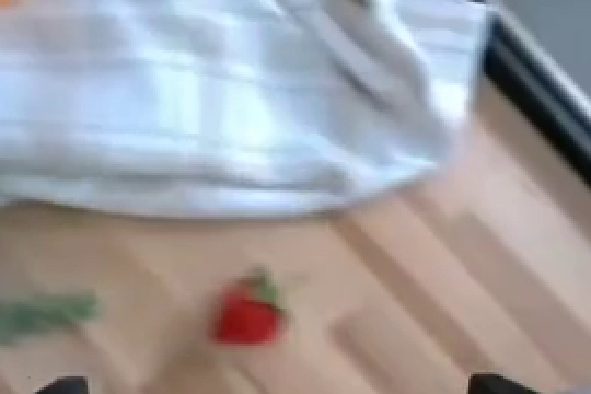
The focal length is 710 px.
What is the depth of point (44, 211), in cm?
35.7
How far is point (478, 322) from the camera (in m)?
0.390
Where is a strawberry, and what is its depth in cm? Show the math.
Position in the image: (252, 314)
Edges: (219, 308), (281, 308)
Size in pixels = 281 - 219 = 62 px
Physical size ≈ 3.0 cm
Distance from the camera = focal length * physical size / size in pixels = 710 * 3.0 / 62 = 34.4 cm
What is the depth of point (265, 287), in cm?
36.2
